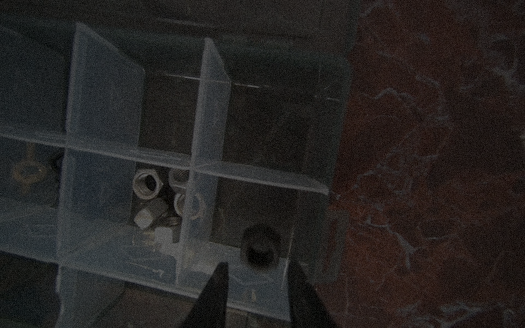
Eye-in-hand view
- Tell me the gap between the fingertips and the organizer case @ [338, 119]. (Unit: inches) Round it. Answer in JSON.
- {"result_in": 3}
